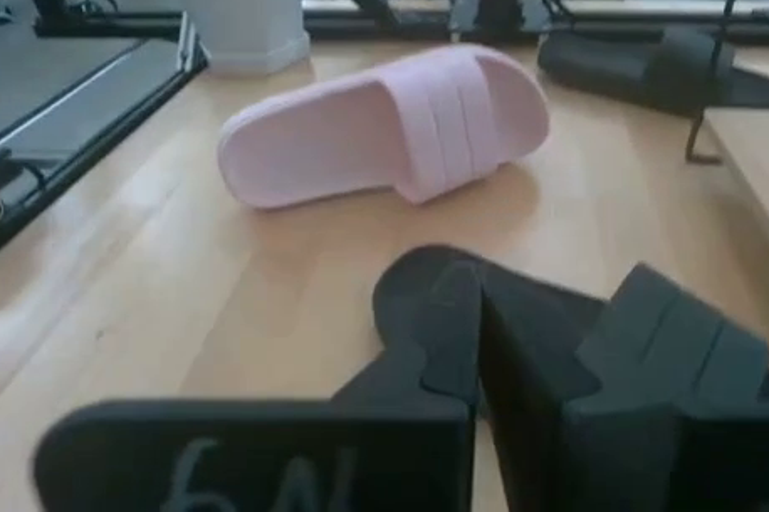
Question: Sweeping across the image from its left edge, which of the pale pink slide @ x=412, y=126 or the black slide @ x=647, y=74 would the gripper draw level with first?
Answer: The pale pink slide

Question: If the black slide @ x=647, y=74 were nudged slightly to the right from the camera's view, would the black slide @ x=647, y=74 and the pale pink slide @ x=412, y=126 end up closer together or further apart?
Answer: Further apart

